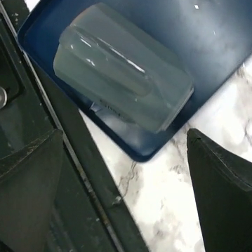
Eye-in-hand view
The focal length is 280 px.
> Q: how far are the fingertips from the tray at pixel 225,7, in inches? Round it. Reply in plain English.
The tray at pixel 225,7 sits 8 in from the gripper's fingertips.
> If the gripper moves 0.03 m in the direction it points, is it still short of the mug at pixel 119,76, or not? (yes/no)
Yes
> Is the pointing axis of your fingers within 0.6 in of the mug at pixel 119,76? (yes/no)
No
